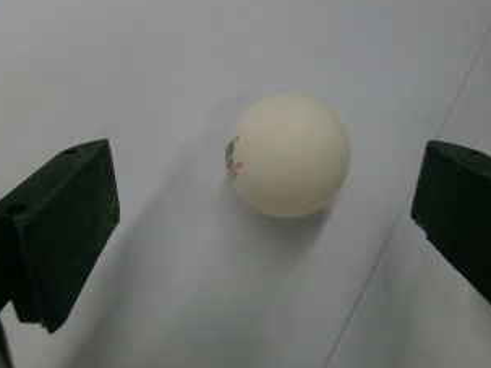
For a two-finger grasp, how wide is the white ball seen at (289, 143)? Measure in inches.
~1.4 inches

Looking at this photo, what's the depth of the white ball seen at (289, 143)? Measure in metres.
~0.098 metres

